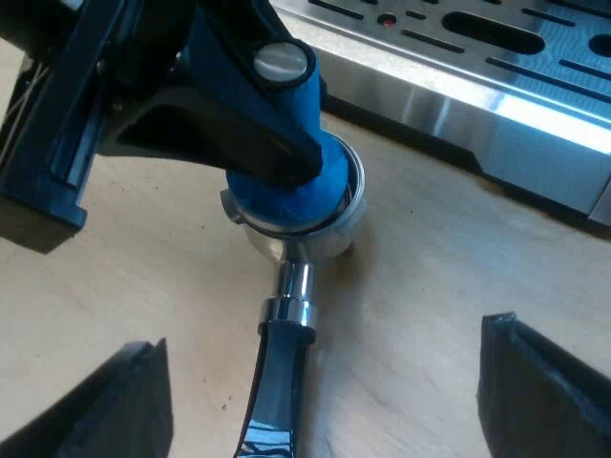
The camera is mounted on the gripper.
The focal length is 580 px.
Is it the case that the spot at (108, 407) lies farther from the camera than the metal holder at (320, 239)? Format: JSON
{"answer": false}
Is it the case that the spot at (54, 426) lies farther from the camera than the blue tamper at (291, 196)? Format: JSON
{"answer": false}
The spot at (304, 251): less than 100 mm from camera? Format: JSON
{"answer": false}
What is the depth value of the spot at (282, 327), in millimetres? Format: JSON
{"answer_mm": 252}
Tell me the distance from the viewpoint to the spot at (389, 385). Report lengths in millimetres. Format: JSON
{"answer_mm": 271}
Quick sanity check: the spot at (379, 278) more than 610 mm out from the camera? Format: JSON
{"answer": false}
